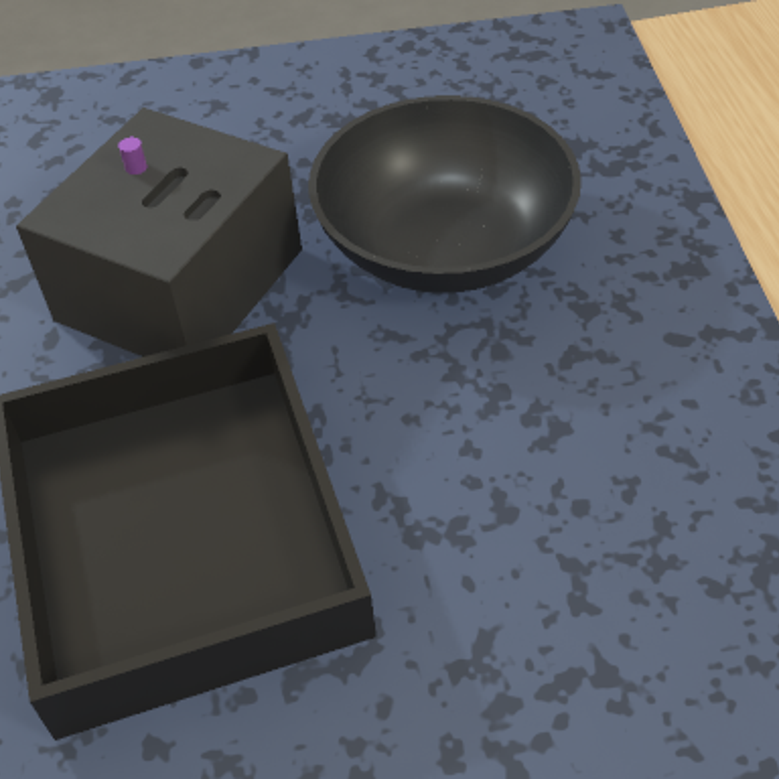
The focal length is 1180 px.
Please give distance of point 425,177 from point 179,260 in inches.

approximately 5.0 in

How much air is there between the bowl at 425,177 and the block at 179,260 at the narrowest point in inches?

approximately 0.2 in

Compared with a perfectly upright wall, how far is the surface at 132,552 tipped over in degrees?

approximately 90 degrees

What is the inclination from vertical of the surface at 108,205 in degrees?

approximately 90 degrees

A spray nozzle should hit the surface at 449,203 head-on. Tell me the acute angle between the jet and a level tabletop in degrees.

approximately 90 degrees

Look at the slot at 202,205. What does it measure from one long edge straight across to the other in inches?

approximately 0.3 in

